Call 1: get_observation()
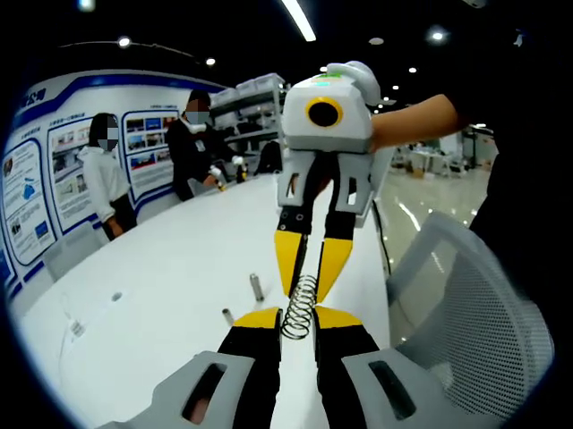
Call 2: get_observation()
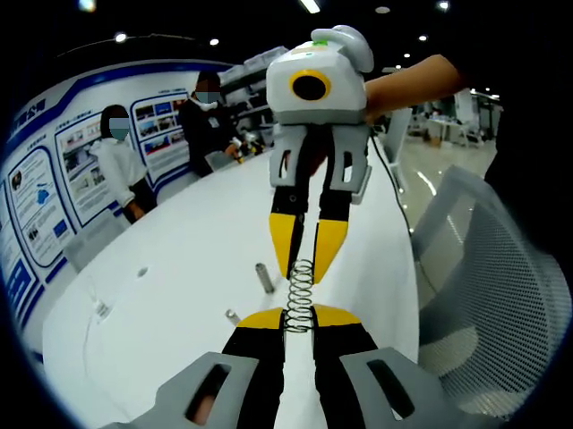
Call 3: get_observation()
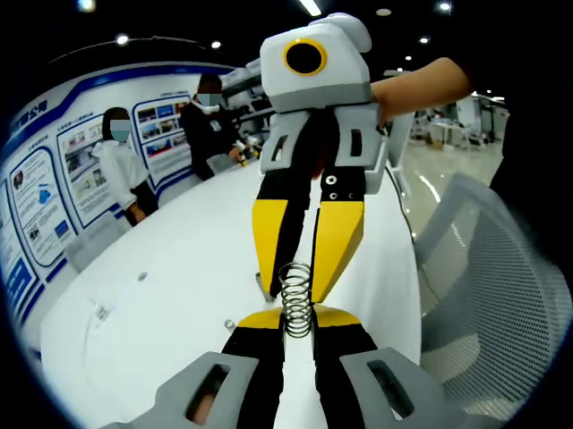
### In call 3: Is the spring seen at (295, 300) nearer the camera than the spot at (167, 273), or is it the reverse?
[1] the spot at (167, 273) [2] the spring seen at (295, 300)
2

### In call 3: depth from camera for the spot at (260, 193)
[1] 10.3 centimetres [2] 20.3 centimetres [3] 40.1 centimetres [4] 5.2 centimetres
1

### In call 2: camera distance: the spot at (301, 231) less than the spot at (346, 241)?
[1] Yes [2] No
1

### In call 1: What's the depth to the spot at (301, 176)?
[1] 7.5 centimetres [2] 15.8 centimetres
2

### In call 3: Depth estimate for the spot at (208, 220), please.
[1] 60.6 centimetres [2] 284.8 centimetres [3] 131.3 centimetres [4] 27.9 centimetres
1

